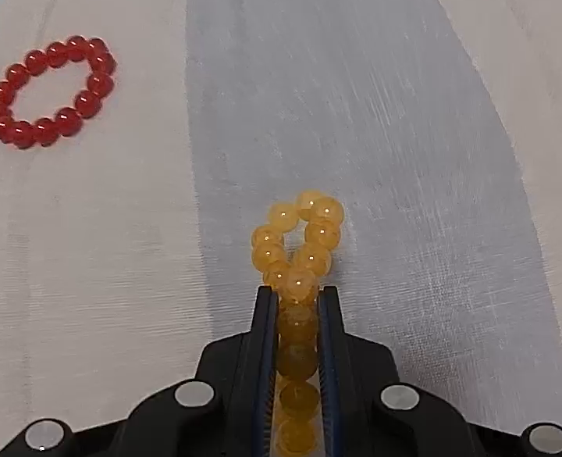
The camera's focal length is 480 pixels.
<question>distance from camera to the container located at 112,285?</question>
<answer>No container in view, so I can't say.</answer>
